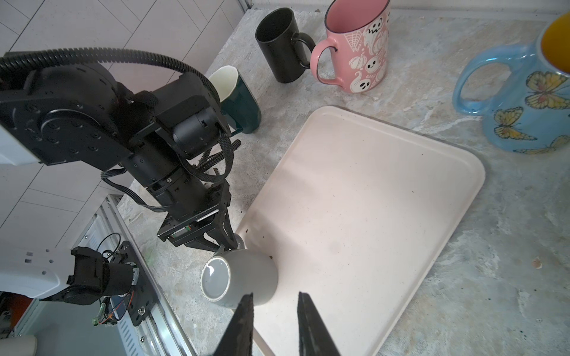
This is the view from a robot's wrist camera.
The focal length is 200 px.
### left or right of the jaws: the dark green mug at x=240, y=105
From the hand's current position, the dark green mug at x=240, y=105 is to the left.

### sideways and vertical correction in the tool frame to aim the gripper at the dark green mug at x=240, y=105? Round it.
In the gripper's own frame, pointing the fingers straight at the dark green mug at x=240, y=105 calls for a shift of 0.07 m to the left and 0.05 m up.

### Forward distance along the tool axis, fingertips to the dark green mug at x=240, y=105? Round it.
The axial distance from the jaws to the dark green mug at x=240, y=105 is 0.35 m.

